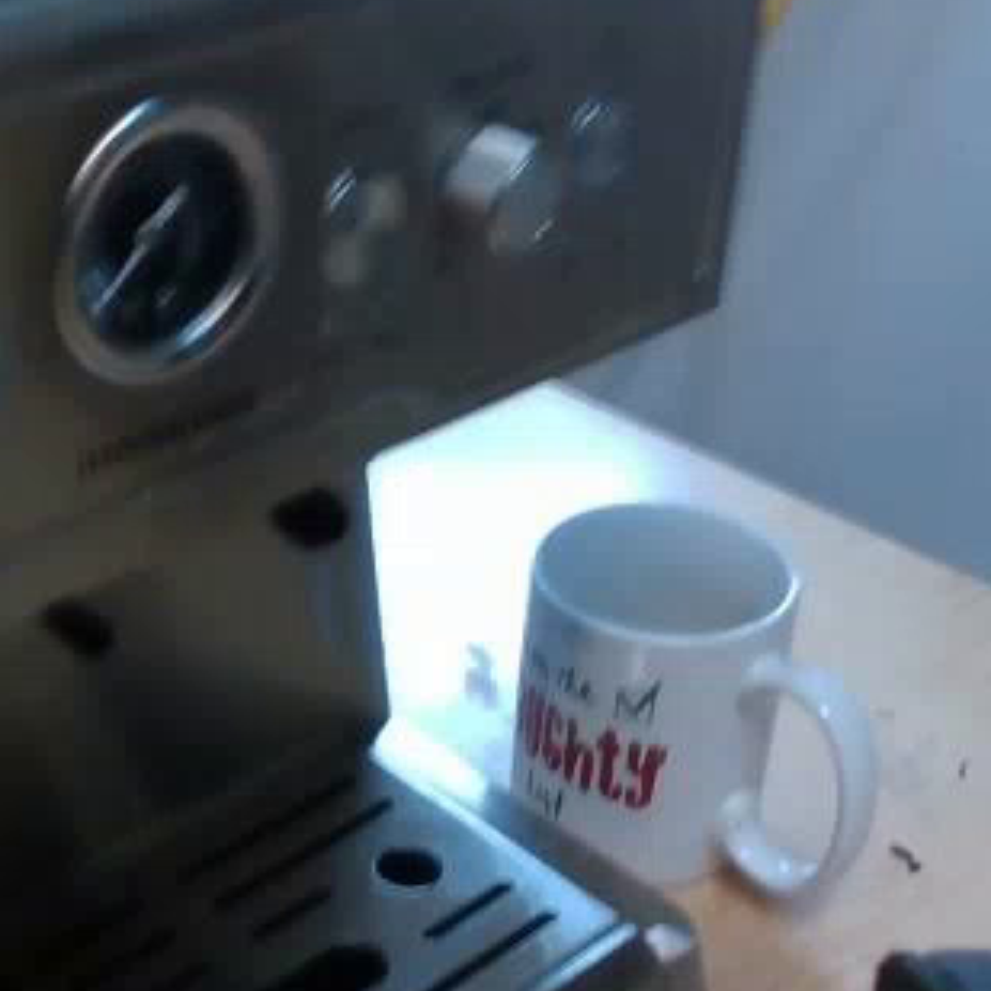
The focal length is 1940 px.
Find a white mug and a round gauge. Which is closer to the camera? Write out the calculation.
White mug: pixel (659, 665), depth ≈ 55.6 cm
Round gauge: pixel (168, 254), depth ≈ 31.3 cm
Depths: 31.3 < 55.6
Closer: round gauge
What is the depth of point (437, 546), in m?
0.77
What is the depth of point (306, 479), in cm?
35.8
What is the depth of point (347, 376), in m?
0.35
